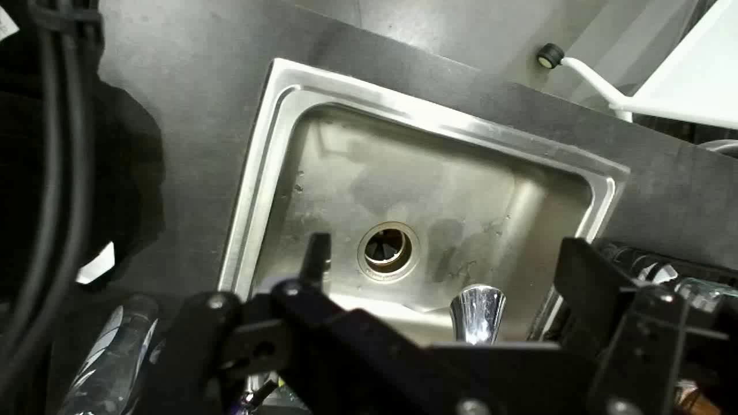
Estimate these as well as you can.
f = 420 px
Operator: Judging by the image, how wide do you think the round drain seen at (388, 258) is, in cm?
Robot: around 11 cm
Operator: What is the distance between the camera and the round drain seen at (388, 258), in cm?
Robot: around 79 cm
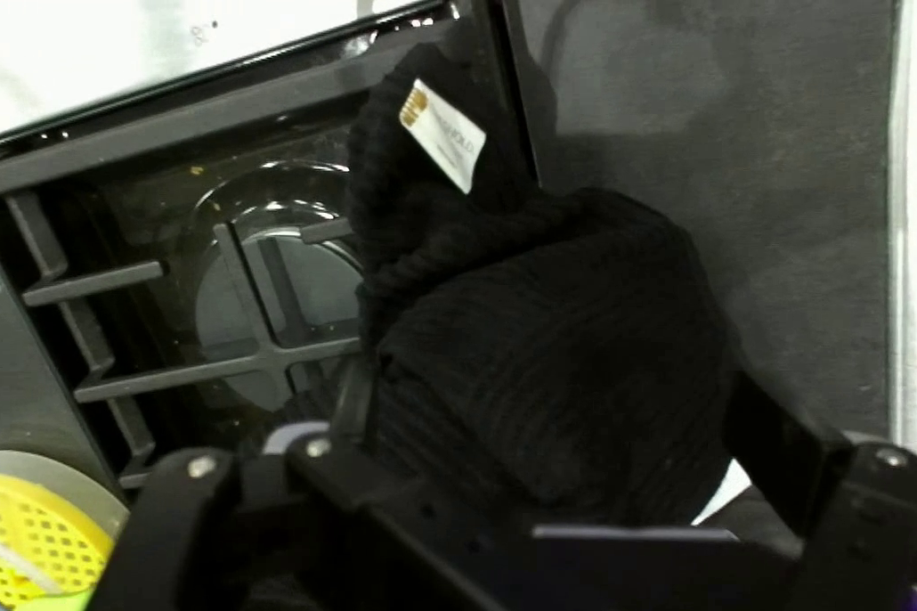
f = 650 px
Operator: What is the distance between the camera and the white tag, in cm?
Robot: around 26 cm
